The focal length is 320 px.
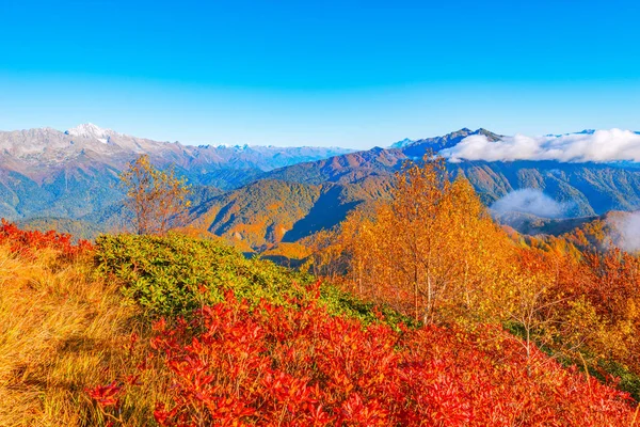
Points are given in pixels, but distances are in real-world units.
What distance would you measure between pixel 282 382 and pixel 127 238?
9.57 m

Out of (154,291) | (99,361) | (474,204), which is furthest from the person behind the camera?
(474,204)

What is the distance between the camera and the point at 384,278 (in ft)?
90.5

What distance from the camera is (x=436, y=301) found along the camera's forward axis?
770 inches

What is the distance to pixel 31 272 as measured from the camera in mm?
8359

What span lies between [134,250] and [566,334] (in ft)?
80.3

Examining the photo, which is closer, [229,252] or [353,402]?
[353,402]

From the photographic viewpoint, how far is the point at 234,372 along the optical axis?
3.96m

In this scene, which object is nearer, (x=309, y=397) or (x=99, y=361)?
(x=309, y=397)

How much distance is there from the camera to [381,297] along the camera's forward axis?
84.5 ft

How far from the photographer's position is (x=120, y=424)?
3938 mm

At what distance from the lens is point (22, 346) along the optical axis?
15.9 ft

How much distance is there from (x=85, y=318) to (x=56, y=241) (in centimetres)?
750

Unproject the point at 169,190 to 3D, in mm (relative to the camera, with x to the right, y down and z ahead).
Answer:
(-11343, -1723, 23984)

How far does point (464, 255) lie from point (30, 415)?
20158mm

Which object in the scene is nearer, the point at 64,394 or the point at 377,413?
the point at 377,413

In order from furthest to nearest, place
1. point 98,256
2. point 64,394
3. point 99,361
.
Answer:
point 98,256 > point 99,361 > point 64,394

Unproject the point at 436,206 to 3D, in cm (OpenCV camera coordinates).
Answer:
(665, -39, 1817)

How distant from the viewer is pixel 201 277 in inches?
355

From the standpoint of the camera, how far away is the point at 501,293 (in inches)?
616

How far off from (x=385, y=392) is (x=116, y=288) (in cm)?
778

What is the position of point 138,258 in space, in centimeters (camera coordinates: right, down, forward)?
(-546, 136, 958)

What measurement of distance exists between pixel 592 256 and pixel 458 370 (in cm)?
3544
